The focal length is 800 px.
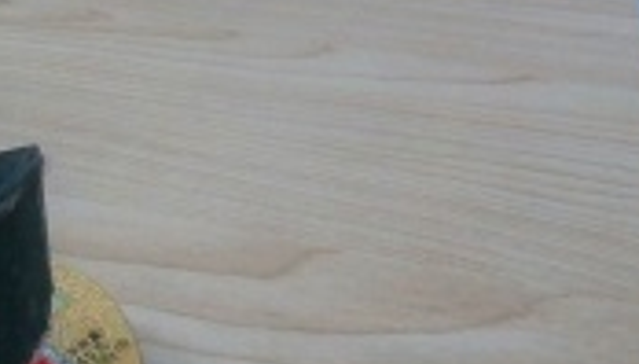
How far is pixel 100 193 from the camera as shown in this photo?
0.201 m

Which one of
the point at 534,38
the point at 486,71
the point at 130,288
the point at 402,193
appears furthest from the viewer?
the point at 534,38

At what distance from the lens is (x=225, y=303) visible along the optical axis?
0.572 ft

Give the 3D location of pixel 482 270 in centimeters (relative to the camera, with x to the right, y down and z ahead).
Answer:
(3.8, 2.0, 18.9)

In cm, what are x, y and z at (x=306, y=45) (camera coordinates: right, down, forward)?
(-0.5, -4.6, 26.7)

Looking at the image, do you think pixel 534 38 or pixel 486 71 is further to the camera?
pixel 534 38

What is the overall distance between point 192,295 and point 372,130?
3.17 inches

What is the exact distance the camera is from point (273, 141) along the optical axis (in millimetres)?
223

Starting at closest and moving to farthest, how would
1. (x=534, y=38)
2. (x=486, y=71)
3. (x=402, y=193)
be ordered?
(x=402, y=193), (x=486, y=71), (x=534, y=38)

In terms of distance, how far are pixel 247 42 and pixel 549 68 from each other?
0.100 metres

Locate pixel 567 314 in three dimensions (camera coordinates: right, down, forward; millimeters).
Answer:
(55, 29, 180)

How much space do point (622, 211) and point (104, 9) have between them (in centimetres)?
18.2

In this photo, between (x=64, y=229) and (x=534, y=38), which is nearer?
(x=64, y=229)

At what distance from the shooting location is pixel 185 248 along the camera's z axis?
187 mm

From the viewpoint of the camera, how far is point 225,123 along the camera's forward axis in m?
0.229

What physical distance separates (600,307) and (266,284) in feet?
0.247

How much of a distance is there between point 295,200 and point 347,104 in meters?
0.048

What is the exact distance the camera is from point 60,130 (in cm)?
22.0

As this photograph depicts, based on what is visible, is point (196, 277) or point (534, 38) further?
point (534, 38)

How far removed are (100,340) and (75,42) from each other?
151mm

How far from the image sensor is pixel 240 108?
0.772ft

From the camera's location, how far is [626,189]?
0.713 feet

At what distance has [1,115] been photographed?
224mm
